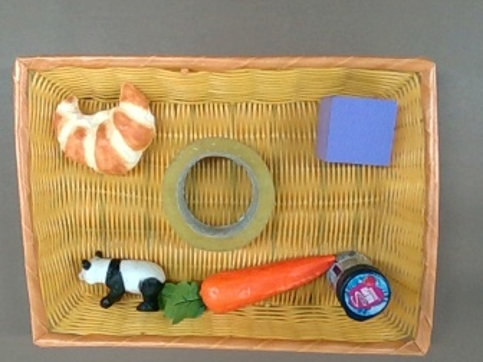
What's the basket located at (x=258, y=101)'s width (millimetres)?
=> 278
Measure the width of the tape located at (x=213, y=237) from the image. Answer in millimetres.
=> 111
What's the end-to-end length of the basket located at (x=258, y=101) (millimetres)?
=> 398
